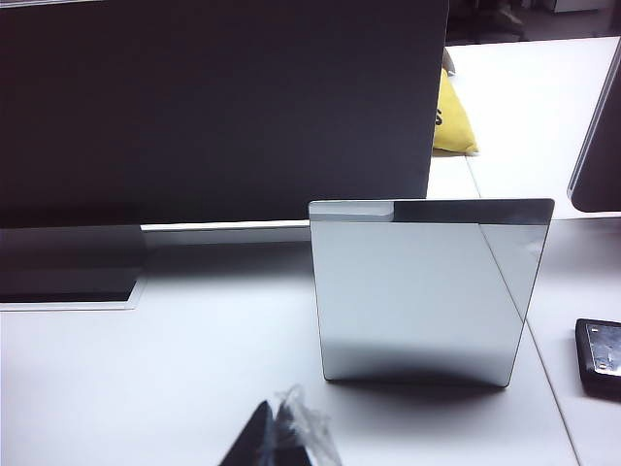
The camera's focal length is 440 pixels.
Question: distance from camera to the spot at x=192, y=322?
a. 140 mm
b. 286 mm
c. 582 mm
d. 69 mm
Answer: c.

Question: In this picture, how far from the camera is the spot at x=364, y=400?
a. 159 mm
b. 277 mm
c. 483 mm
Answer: c.

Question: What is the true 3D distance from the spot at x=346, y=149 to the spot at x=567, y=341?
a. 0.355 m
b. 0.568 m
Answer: a.

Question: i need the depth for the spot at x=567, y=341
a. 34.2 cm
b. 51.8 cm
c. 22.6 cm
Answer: b.

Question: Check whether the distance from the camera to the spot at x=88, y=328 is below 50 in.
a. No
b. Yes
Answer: b.

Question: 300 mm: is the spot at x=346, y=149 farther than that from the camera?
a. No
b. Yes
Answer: b.

